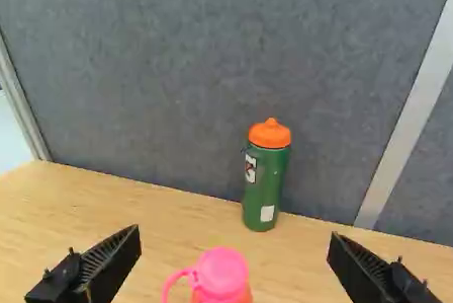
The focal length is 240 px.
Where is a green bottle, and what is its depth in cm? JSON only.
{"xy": [270, 139], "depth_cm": 37.9}
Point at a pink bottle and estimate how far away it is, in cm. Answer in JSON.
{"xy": [218, 279], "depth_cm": 21.5}
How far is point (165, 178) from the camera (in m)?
0.620
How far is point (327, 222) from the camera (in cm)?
51.5
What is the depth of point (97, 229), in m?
0.478
